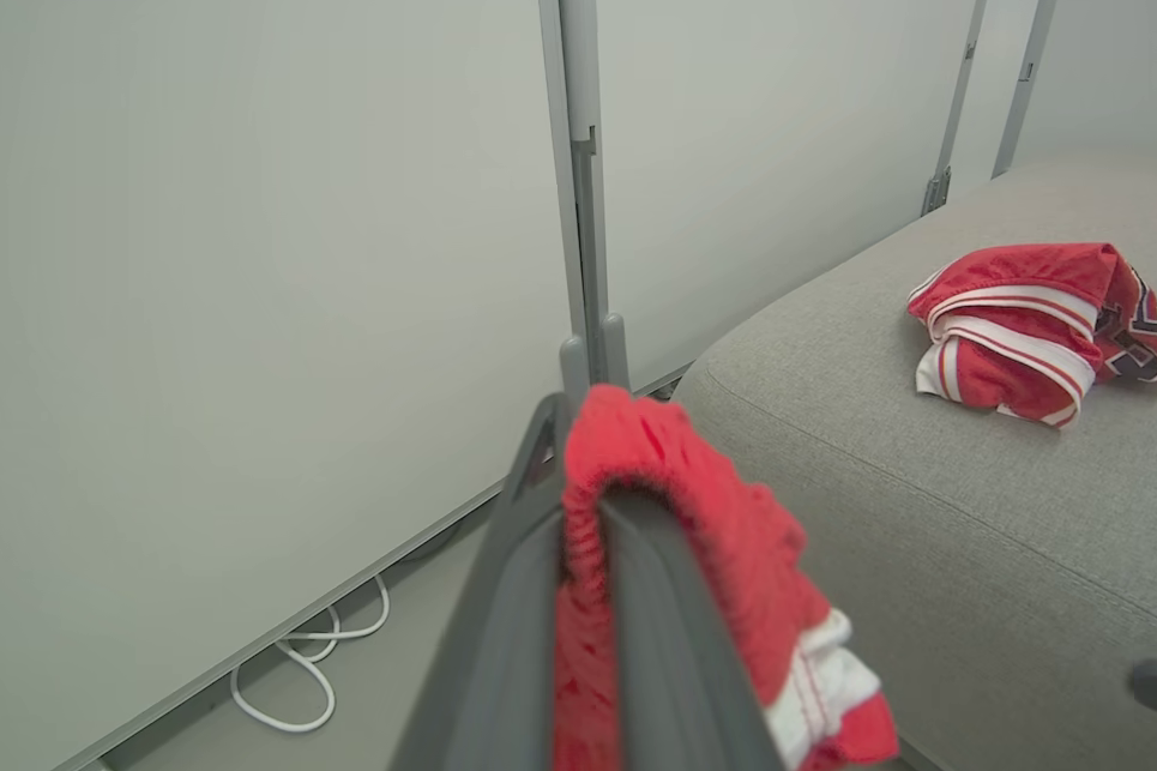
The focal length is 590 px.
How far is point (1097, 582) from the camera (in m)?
0.331
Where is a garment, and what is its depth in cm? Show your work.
Position in the image: (1036, 311)
Opposite edges: (1033, 245), (1055, 426)
Span in the image = √((1055 - 1033)² + (426 - 245)²) = 182 px
Real span ≈ 12.5 cm
Distance from the camera = focal length × real span / span in the image = 590 × 12.5 / 182 = 40.5 cm
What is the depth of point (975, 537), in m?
0.373
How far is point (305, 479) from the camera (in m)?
0.599
